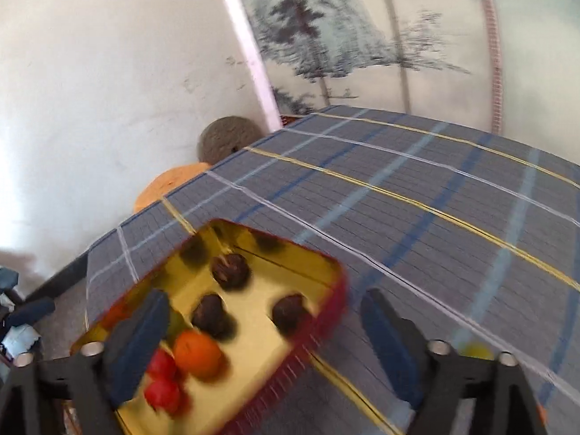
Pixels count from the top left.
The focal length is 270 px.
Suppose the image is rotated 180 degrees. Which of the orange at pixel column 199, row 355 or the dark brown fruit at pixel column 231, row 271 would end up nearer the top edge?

the orange

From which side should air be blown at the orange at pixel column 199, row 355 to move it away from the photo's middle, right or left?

right

